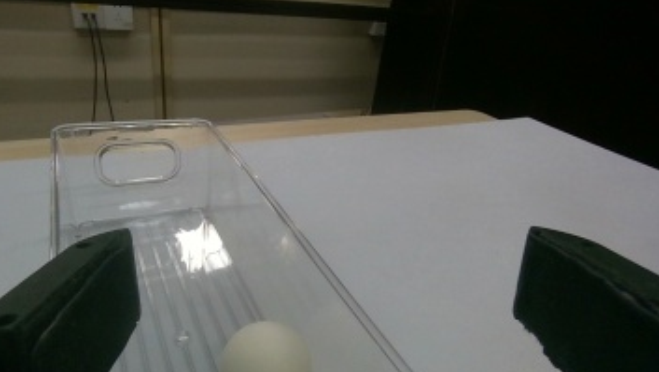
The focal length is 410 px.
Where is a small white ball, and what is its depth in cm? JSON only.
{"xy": [264, 367], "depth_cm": 16.7}
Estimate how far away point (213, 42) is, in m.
1.435
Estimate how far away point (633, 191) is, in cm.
44.8
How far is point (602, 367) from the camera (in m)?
0.068
